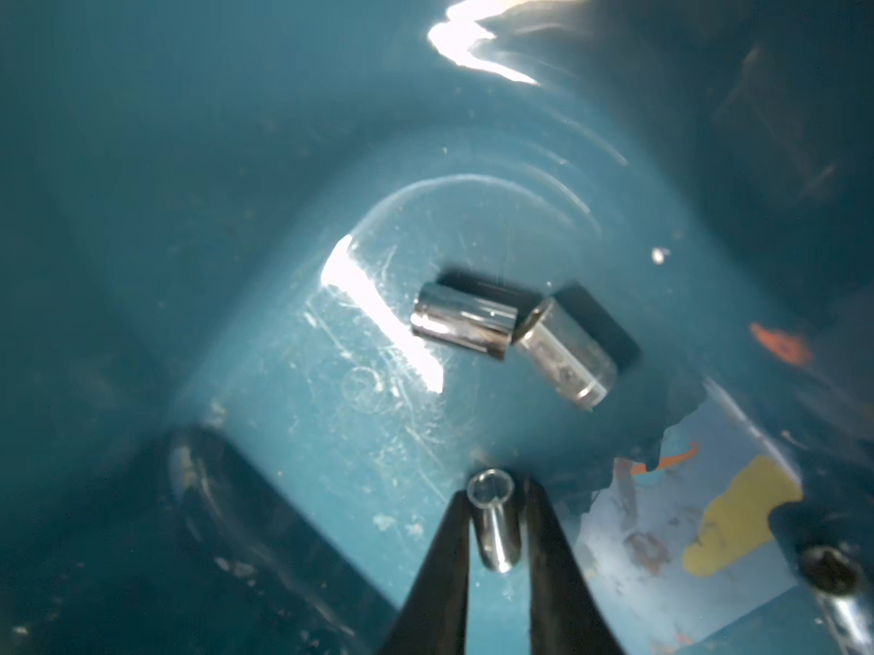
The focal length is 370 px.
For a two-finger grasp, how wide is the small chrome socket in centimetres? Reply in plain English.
To grasp the small chrome socket, the gripper must open about 1.1 cm.
